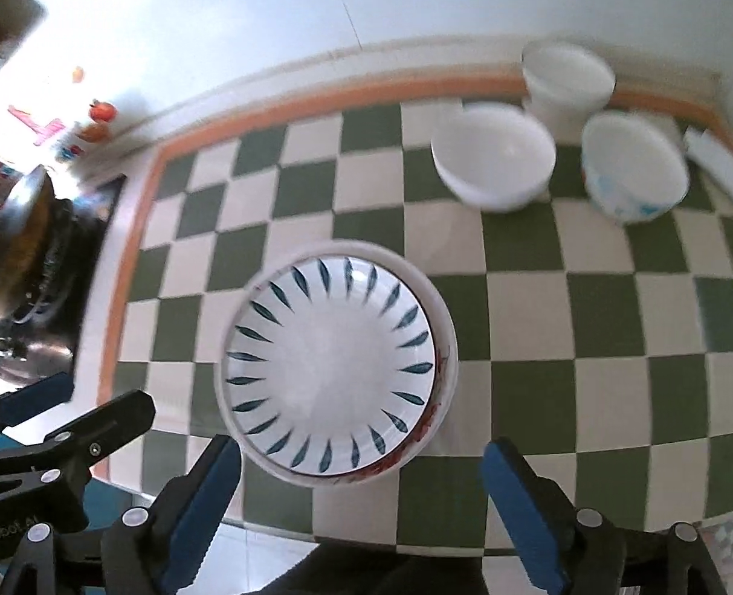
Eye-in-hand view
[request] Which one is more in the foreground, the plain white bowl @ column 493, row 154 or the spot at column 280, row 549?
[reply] plain white bowl @ column 493, row 154
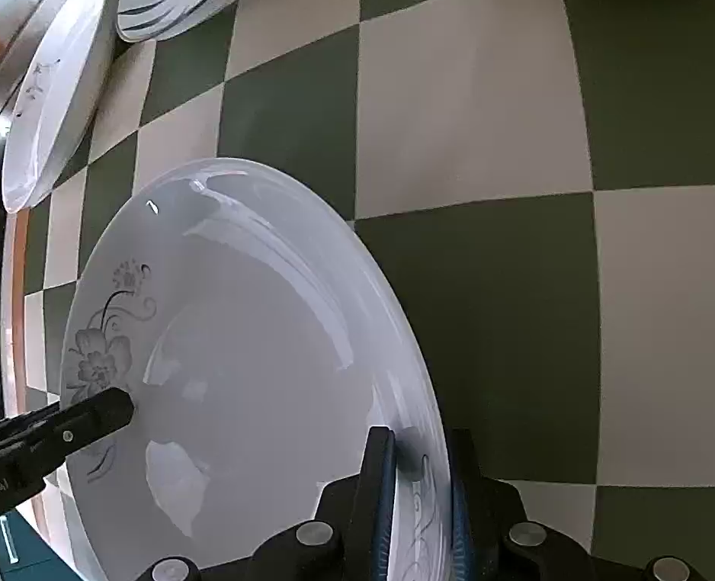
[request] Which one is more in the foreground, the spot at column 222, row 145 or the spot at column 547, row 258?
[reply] spot at column 547, row 258
